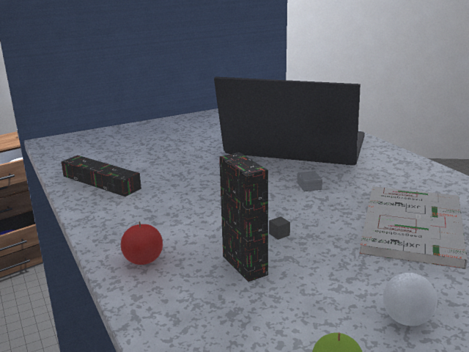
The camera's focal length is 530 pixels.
Depth of the cube at pixel (279, 227) from the viewer? 930 mm
Tell me which of the block at pixel (309, 181) and the ball at pixel (410, 299) is more distant from the lens. The block
Which is the more distant of the spot at pixel (396, 318) and the box at pixel (102, 175)? The box at pixel (102, 175)
Which one's further back, the spot at pixel (33, 247) or the spot at pixel (237, 121)? The spot at pixel (33, 247)
